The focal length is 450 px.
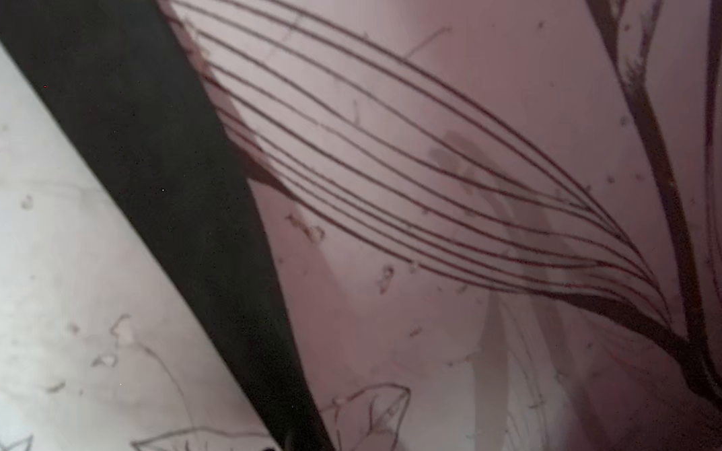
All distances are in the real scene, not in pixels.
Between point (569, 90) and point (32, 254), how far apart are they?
11.7 centimetres

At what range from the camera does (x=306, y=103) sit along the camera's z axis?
0.09 m

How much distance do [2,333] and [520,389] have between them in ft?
0.41

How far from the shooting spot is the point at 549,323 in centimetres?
13.2

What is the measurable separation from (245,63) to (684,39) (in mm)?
105

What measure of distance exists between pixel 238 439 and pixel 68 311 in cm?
4.8

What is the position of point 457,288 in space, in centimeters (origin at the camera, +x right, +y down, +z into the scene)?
(2.2, 1.4, 11.6)

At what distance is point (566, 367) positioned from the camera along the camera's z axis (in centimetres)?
13.9

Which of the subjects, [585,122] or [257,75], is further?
[585,122]

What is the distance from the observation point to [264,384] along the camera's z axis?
0.330 ft

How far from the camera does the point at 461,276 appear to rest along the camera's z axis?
0.12m

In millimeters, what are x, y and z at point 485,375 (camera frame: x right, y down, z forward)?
(31, 37, 128)

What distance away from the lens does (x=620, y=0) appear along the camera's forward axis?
0.11 metres

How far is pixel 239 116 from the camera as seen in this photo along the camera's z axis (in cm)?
8.3

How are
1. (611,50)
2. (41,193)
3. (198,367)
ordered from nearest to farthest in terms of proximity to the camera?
1. (41,193)
2. (198,367)
3. (611,50)

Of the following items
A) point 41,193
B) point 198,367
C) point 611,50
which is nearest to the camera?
point 41,193

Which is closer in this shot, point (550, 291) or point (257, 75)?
point (257, 75)

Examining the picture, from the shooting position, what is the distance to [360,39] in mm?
88

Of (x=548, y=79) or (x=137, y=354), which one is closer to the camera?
(x=137, y=354)

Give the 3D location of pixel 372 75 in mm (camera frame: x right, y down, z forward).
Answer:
(1, -28, 91)

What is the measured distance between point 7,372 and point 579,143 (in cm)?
13.3

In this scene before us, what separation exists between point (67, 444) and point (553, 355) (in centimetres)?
12.3

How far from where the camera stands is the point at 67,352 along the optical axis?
0.266 feet
